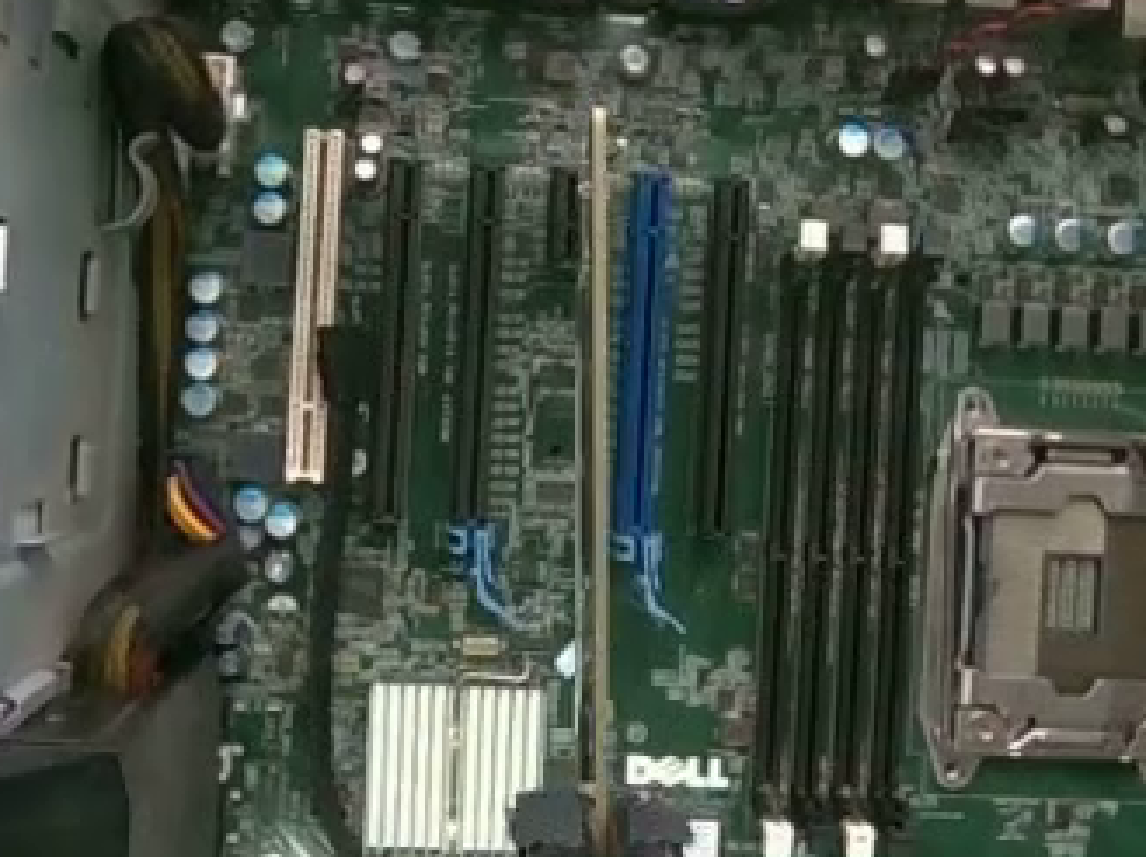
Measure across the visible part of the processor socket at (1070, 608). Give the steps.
Actual span ≈ 8.3 cm
Endpoints: (1063, 756), (1079, 433)
Apparent span = √((1079 − 1063)² + (756 − 433)²) = 323 px
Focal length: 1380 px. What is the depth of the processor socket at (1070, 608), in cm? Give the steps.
Distance = focal length × actual span ÷ apparent span = 1380 × 8.3 ÷ 323 = 35.5 cm
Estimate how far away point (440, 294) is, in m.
0.348
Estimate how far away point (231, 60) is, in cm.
32.3
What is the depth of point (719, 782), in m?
0.351
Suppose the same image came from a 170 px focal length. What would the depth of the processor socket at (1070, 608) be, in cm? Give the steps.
Distance = focal length × actual span ÷ apparent span = 170 × 8.3 ÷ 323 = 4.4 cm
